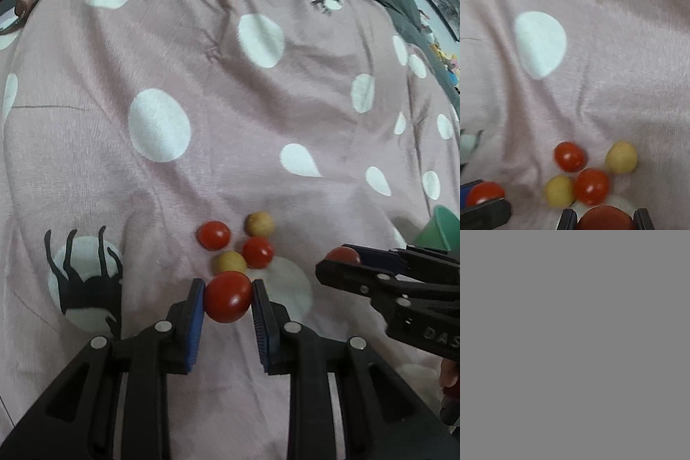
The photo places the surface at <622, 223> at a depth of 3.9 inches.
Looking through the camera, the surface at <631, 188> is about 7.0 inches away.
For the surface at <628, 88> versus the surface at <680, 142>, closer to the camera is the surface at <680, 142>.
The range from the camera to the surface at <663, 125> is 7.3 inches.
